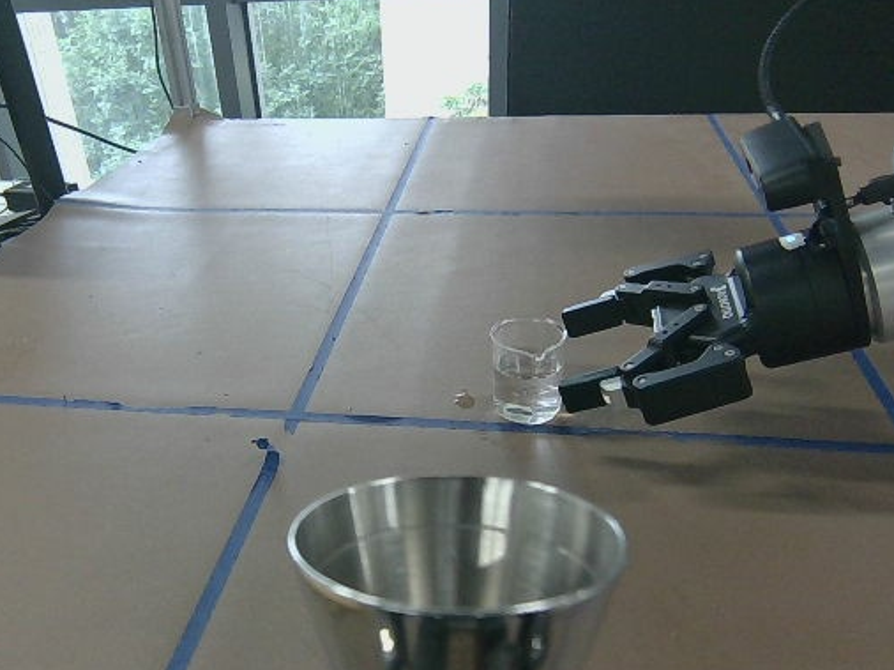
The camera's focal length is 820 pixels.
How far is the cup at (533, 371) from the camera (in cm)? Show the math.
Physical size ≈ 4.2 cm
Opposite edges: (493, 371), (559, 371)
Apparent size = 559 − 493 = 66 px
Distance = focal length × physical size ÷ apparent size = 820 × 4.2 ÷ 66 = 52.2 cm
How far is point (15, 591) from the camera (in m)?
0.446
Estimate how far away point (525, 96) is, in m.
1.699
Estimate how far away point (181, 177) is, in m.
1.055
